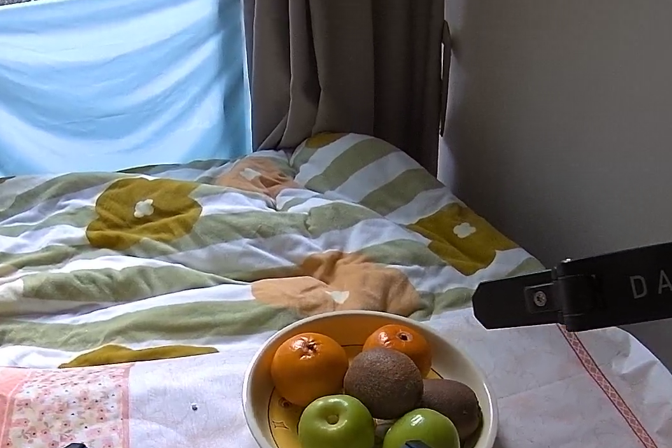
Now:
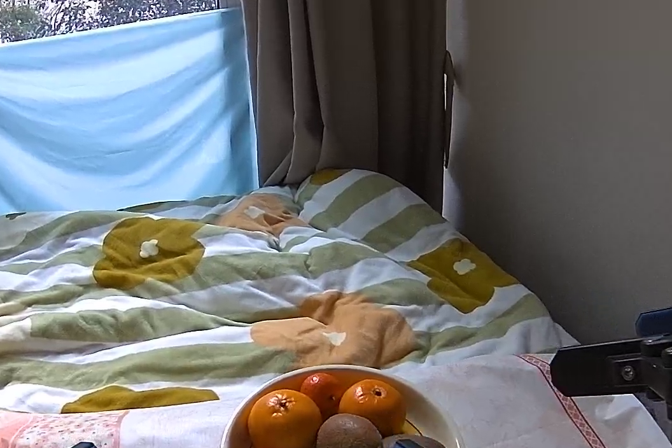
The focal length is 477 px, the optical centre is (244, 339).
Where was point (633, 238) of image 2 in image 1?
[633, 207]
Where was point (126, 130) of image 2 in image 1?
[118, 93]
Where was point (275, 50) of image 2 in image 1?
[273, 14]
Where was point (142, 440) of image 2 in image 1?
[152, 389]
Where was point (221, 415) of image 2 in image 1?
[236, 363]
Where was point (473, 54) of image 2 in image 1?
[472, 25]
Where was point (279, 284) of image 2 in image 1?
[279, 243]
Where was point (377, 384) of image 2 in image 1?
[401, 328]
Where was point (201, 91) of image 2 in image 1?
[194, 56]
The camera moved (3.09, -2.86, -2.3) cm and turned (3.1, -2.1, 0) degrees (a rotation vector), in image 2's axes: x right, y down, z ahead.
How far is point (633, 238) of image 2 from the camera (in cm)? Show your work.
Same point in image 1: (633, 207)
Lens distortion: too large to triangulate
Depth ≈ 72.5 cm
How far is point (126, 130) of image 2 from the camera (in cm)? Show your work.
Same point in image 1: (118, 93)
Lens distortion: too large to triangulate
Depth ≈ 142.9 cm
